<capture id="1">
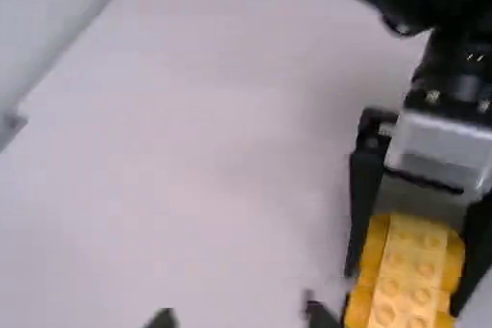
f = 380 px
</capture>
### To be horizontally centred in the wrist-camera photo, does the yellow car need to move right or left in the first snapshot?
Left

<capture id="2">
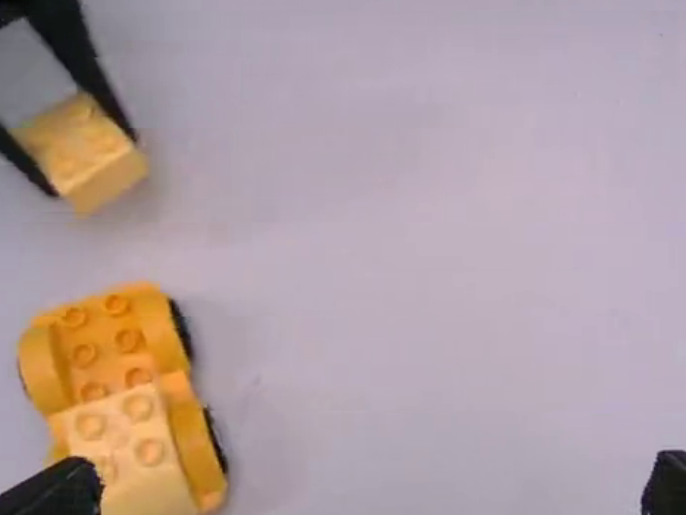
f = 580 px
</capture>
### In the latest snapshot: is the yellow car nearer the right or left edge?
Left

